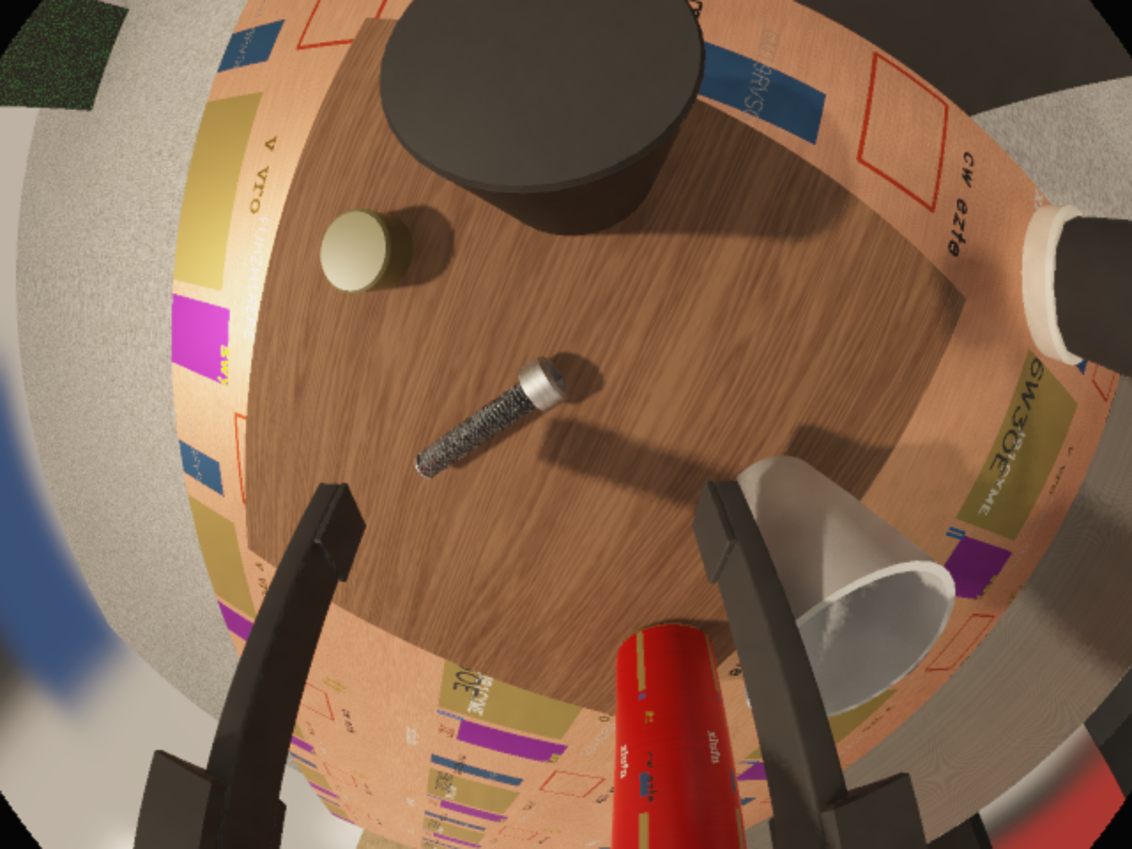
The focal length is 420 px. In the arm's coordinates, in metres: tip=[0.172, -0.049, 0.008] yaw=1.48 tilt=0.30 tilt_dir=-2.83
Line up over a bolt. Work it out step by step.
Bolt: pixel (497, 416)
Spot straight below the gripper: (549, 434)
Error right in the image ≈ -0.016 m
Error up in the image ≈ 0.013 m
Image right, in the arm's axes = (cos(yaw), sin(yaw)) = (cos(1.48), sin(1.48)) = (0.091, 0.996)
Image up, in the arm's axes = (-sin(yaw), cos(yaw)) = (-0.996, 0.091)
Move = error right × image right + error up × image up = -0.016 × (0.091, 0.996) + 0.013 × (-0.996, 0.091) = (-0.014, -0.015) m
Goal = tip + move = (0.172, -0.049) + (-0.014, -0.015) = (0.158, -0.064) m
Distance to move = √((-0.014)² + (-0.015)²) = 0.021 m
Lined up before moving (within 0.02 m)? 0.021 ≥ 0.02, so no
